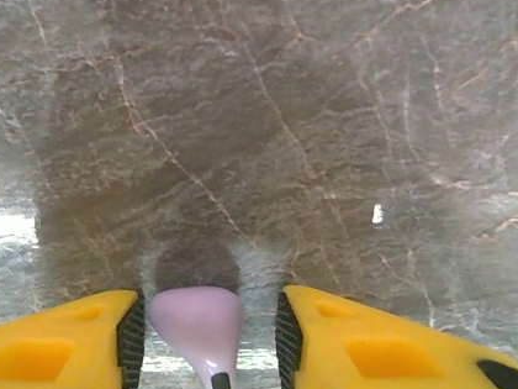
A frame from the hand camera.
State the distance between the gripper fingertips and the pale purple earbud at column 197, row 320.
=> approx. 9 mm
